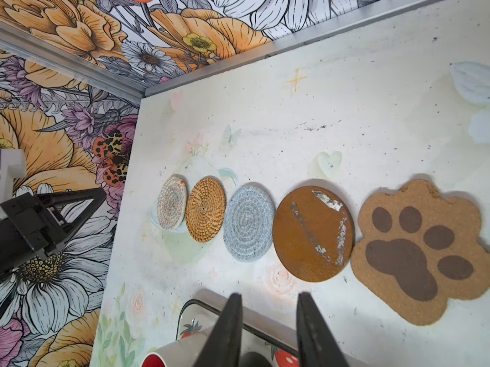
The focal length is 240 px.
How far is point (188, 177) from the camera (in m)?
0.49
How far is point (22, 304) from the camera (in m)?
0.55
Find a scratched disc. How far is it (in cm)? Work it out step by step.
Location: (312, 222)
Endpoints: (272, 229), (353, 238)
Apparent size = √((353 − 272)² + (238 − 229)²) = 81 px
Actual size ≈ 10.7 cm
Depth = focal length × actual size / apparent size = 240 × 10.7 / 81 = 31.7 cm
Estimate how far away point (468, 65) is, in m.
0.24
